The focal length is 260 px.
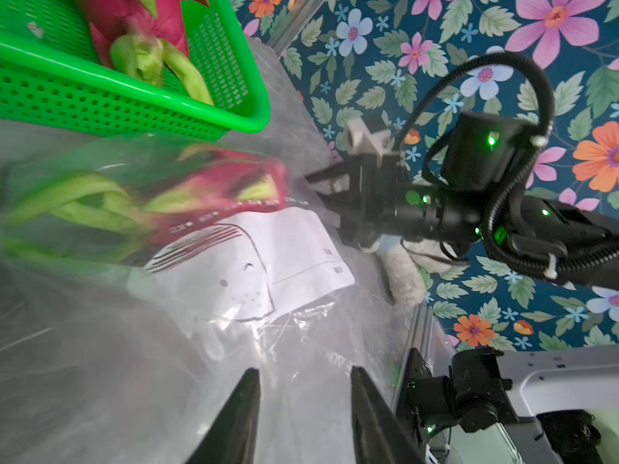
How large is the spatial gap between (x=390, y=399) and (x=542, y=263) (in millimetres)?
302

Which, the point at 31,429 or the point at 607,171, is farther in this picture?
the point at 607,171

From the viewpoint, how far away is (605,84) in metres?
0.466

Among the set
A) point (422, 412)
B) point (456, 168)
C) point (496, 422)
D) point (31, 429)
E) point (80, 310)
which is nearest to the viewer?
point (31, 429)

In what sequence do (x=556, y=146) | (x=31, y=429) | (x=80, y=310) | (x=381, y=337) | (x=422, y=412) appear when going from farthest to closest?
(x=556, y=146)
(x=381, y=337)
(x=422, y=412)
(x=80, y=310)
(x=31, y=429)

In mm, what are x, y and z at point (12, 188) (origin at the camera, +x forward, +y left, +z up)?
(186, 214, 30)

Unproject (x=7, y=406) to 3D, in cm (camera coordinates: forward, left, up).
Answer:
(14.5, 17.0, -9.3)

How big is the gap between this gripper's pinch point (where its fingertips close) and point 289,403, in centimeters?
22.6

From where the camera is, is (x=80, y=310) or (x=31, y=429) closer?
(x=31, y=429)

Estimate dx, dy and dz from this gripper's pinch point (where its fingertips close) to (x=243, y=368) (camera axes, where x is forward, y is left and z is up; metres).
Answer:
(0.144, 0.062, -0.067)

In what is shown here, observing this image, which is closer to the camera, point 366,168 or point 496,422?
point 366,168

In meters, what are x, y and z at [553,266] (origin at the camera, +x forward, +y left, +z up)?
(0.223, -0.211, -0.028)

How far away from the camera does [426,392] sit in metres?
0.416

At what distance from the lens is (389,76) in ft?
2.032

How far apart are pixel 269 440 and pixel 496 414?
289 mm

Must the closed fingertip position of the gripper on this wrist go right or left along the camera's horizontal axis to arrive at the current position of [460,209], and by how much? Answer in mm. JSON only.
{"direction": "right", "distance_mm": 148}

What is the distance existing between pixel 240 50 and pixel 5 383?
360 millimetres

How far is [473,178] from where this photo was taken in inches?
9.05

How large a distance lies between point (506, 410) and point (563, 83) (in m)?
0.553

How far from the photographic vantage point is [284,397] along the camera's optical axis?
0.281 metres

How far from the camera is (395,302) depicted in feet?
1.860

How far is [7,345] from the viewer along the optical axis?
154 millimetres

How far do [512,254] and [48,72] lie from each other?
0.360m

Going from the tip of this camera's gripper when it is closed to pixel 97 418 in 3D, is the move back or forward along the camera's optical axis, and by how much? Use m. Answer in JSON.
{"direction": "forward", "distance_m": 0.073}

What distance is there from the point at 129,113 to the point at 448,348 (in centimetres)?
78.7

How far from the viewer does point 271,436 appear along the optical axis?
253 mm

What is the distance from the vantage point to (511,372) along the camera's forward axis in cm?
33.5
